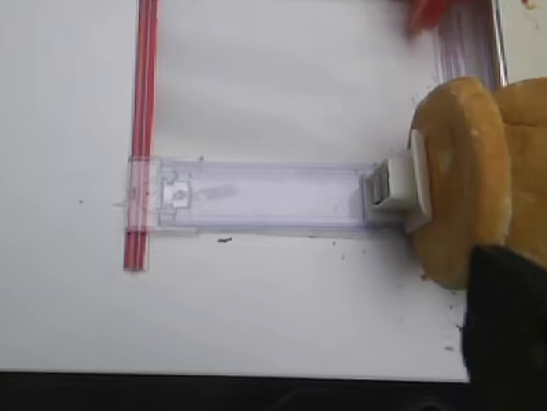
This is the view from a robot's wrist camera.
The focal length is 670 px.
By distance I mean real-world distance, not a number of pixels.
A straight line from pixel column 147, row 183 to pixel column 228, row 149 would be 4.6 cm long.
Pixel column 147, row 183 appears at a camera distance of 33.7 cm.
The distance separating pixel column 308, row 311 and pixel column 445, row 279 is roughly 7.4 cm.
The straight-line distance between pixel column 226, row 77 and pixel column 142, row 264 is 10.8 cm.
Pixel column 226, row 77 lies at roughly 35.6 cm from the camera.
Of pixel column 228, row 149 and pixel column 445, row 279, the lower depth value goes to pixel column 445, row 279.
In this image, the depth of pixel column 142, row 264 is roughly 33.1 cm.
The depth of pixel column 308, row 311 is 33.6 cm.
